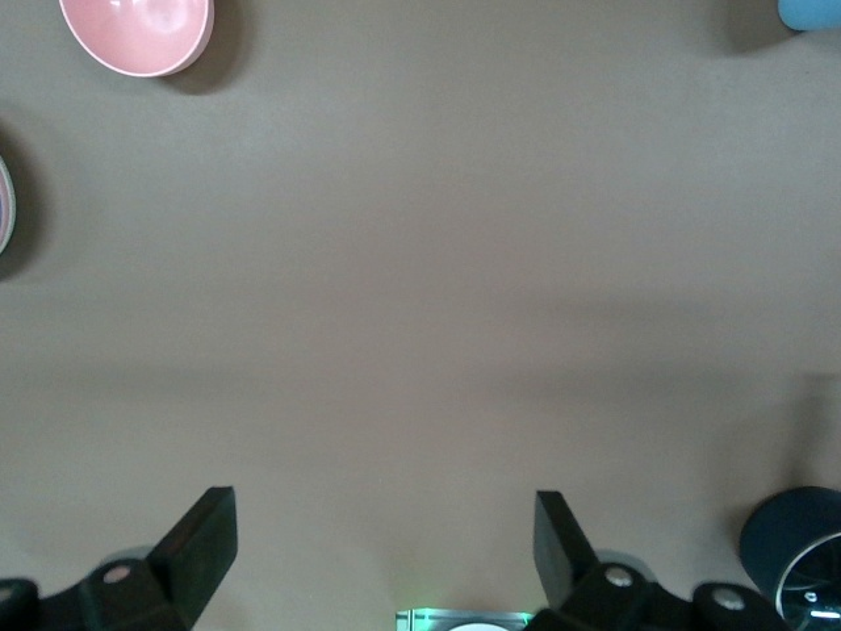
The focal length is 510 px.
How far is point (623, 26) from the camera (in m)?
0.49
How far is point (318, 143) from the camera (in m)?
0.53
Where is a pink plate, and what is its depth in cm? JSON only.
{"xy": [141, 38], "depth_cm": 49.5}
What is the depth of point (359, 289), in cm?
56.7
